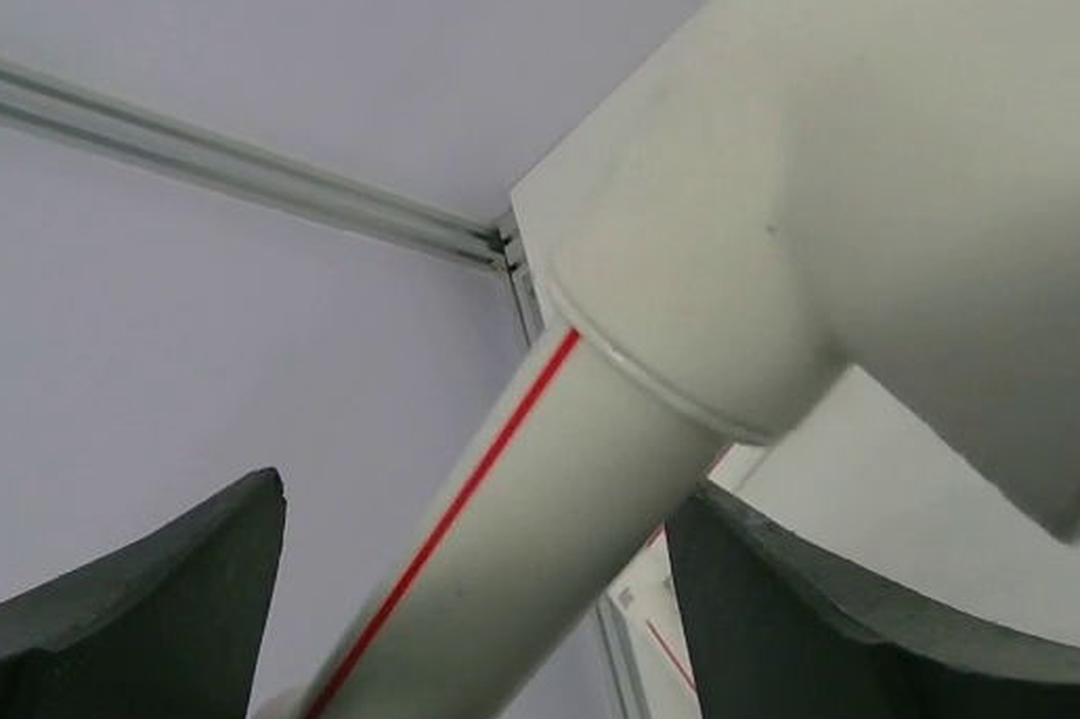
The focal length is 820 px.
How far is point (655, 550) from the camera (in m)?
0.551
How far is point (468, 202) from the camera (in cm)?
72.6
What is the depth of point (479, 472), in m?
0.098
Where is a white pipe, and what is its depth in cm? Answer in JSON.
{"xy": [527, 535], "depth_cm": 9.5}
